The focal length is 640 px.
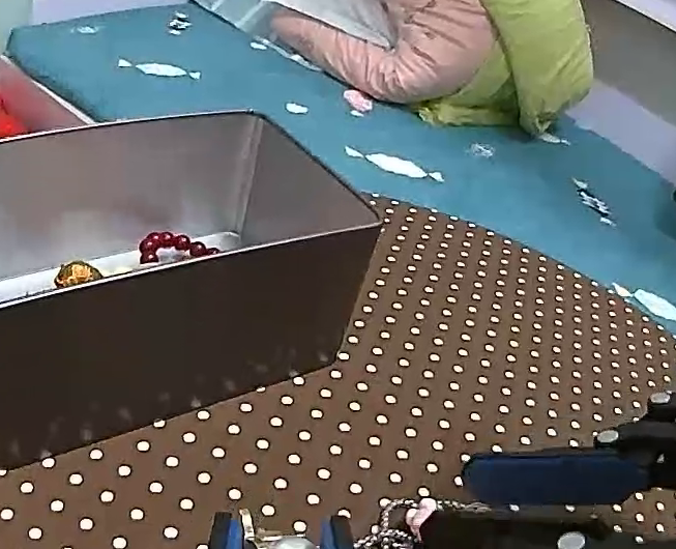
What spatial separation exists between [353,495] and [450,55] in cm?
117.8

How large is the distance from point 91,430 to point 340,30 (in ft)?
4.297

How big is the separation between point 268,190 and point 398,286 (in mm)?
81

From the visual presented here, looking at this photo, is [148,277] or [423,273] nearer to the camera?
[148,277]

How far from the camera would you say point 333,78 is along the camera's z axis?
54.42 inches

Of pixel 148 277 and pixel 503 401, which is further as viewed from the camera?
pixel 503 401

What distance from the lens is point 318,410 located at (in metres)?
0.236

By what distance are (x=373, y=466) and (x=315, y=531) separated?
0.122 ft

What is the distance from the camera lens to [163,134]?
0.250m

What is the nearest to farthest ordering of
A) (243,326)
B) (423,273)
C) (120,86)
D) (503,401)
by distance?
(243,326), (503,401), (423,273), (120,86)

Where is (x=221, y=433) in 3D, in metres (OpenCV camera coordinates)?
(-0.041, 0.055, 0.215)

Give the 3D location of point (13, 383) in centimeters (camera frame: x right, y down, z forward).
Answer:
(-9.1, 2.9, 16.1)

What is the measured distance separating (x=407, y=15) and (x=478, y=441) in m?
1.189

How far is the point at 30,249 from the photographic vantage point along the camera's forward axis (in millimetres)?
240

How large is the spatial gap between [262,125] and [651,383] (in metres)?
0.236

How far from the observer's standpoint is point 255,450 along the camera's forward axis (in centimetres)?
21.3

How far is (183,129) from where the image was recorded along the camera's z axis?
255 mm

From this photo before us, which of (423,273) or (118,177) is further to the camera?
(423,273)

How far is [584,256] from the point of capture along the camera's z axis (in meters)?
1.032

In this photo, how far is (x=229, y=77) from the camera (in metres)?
1.246

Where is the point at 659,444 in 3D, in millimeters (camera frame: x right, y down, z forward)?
(97, 46, 167)

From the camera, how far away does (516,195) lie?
1.148m

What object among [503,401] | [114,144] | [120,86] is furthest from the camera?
[120,86]
